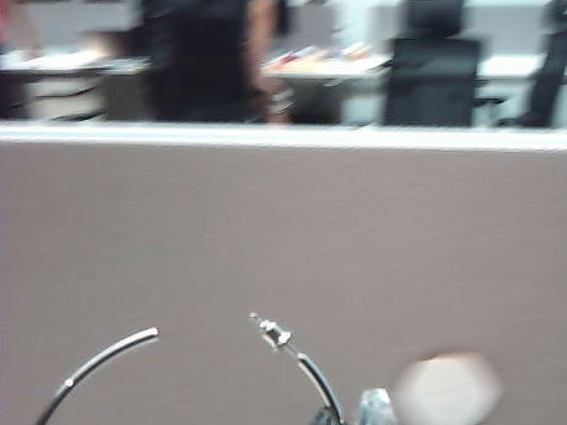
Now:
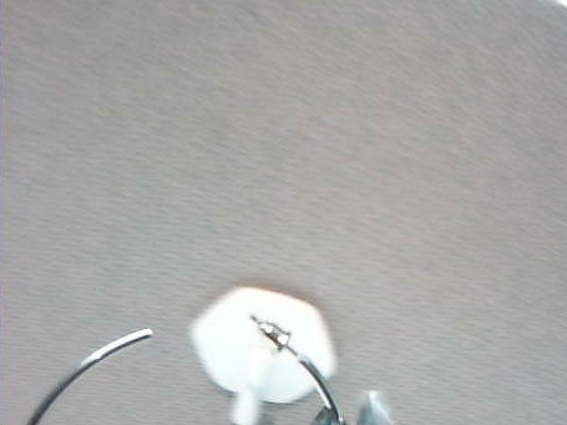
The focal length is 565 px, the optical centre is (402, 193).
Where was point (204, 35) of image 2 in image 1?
[378, 231]
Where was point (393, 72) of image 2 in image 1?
[474, 213]
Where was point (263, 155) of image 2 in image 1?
[424, 278]
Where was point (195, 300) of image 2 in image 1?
[413, 372]
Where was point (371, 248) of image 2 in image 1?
[499, 307]
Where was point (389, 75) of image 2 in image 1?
[473, 215]
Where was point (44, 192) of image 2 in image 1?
[320, 338]
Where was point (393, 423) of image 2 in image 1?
[555, 412]
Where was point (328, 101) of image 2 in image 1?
[448, 239]
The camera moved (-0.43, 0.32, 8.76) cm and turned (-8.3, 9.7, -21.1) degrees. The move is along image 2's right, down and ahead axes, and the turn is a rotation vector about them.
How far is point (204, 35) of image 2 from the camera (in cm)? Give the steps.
Match in image 1: (378, 231)
Lens distortion: small
Without the rotation = (378, 231) rotated by (8.3, -9.7, 21.1) degrees = (285, 121)
Shift in y = 121 − 35 = 86 px
Pixels from centre = 121 − 193 = -72 px
Depth = (focal length × move down − pixels from centre × move ahead) / shift = (565 × 0.32 − (-72) × 8.76) / 86 = (180.8 − (-630.72)) / 86 = 811.52 / 86 = 9.4 cm
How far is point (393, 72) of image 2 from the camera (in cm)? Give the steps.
Match in image 1: (474, 213)
Lens distortion: small
Without the rotation = (474, 213) rotated by (8.3, -9.7, 21.1) degrees = (383, 140)
Shift in y = 140 − 72 = 68 px
Pixels from centre = 140 − 193 = -53 px
Depth = (focal length × move down − pixels from centre × move ahead) / shift = (565 × 0.32 − (-53) × 8.76) / 68 = (180.8 − (-464.28)) / 68 = 645.08 / 68 = 9.5 cm
